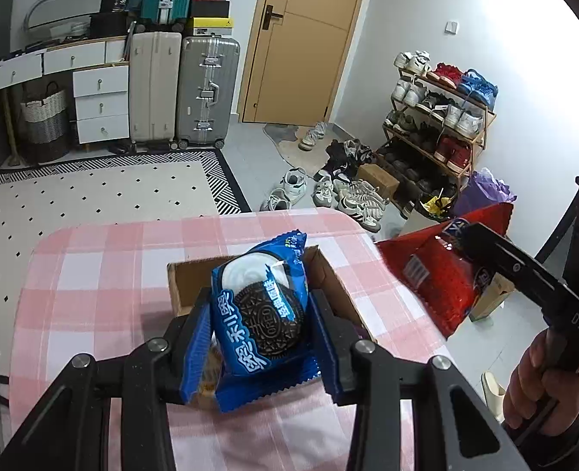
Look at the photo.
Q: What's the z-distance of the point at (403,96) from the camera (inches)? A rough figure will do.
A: roughly 59 in
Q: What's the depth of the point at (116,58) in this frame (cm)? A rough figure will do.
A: roughly 103 cm
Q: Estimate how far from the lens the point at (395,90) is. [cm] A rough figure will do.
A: roughly 153 cm
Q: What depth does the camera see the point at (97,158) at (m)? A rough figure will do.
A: roughly 1.33 m
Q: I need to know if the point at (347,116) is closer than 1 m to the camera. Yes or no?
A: no
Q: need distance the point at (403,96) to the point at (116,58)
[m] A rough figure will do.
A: roughly 1.83 m
